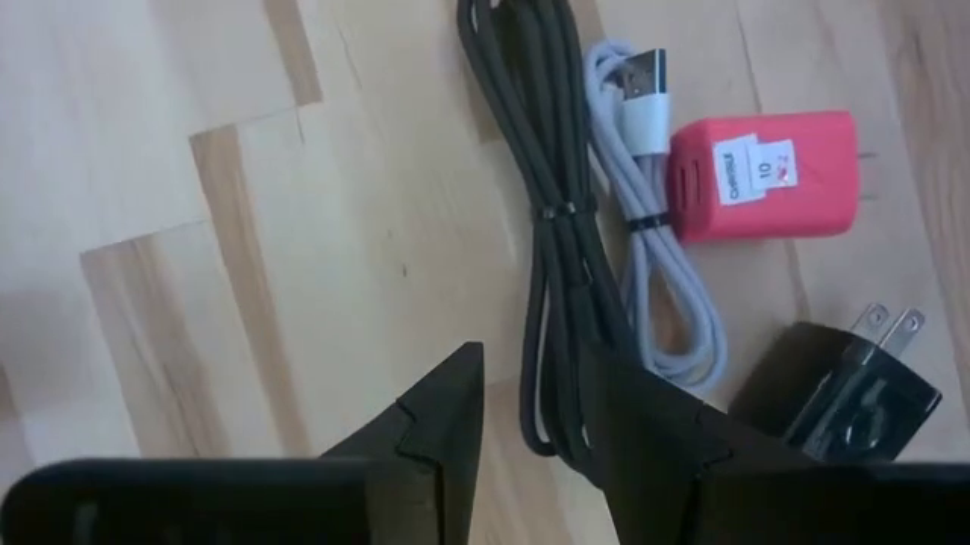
Is the pink charger lost if only the left half of the frame is kept?
Answer: Yes.
Would the test x > width / 2 evaluate to true for the pink charger?
Answer: Yes.
